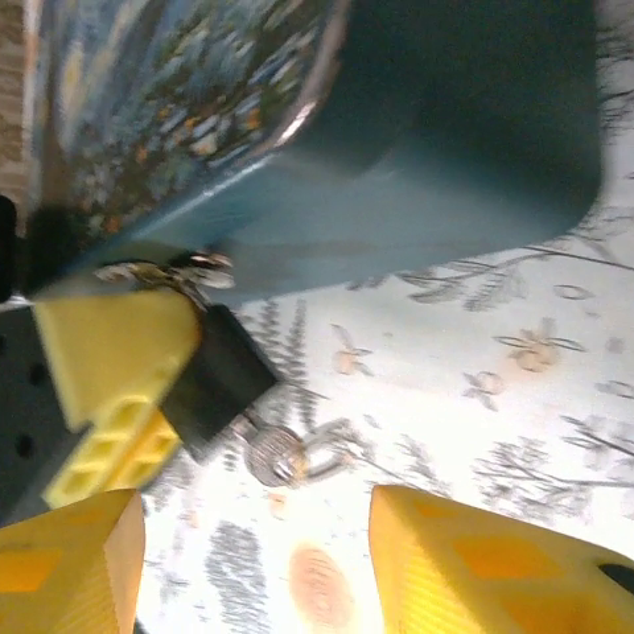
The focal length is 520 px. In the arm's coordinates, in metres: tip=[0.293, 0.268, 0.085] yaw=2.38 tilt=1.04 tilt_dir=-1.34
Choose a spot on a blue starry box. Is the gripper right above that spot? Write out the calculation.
Blue starry box: at (287, 132)
Spot straight below the gripper: (483, 455)
Gap right in the image: about 0.029 m, after correcting for the viewing angle (in raw pixels, the point is left of the landing spot)
Gap up in the image: about 0.057 m
Image right, in the arm's axes = (cos(yaw), sin(yaw)) = (cos(2.38), sin(2.38)) = (-0.724, 0.690)
Image up, in the arm's axes = (-sin(yaw), cos(yaw)) = (-0.690, -0.724)
Move = gap right * image right + gap up * image up = 0.029 * (-0.724, 0.690) + 0.057 * (-0.690, -0.724) = (-0.060, -0.021) m
New position = tip + move = (0.293, 0.268) + (-0.060, -0.021) = (0.233, 0.247) m
Length of the move = sqrt((-0.060)^2 + (-0.021)^2) = 0.064 m
Lined up (within 0.02 m)? 0.064 >= 0.02, so no
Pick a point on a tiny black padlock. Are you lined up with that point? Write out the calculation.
Tiny black padlock: at (218, 371)
Spot straight below the gripper: (483, 455)
Gap right in the image: about -0.033 m
Gap up in the image: about 0.023 m
Image right, in the arm's axes = (cos(yaw), sin(yaw)) = (cos(2.38), sin(2.38)) = (-0.724, 0.690)
Image up, in the arm's axes = (-sin(yaw), cos(yaw)) = (-0.690, -0.724)
Move = gap right * image right + gap up * image up = -0.033 * (-0.724, 0.690) + 0.023 * (-0.690, -0.724) = (0.008, -0.039) m
New position = tip + move = (0.293, 0.268) + (0.008, -0.039) = (0.301, 0.229) m
Length of the move = sqrt(0.008^2 + (-0.039)^2) = 0.040 m
Lined up (within 0.02 m)? 0.040 >= 0.02, so no
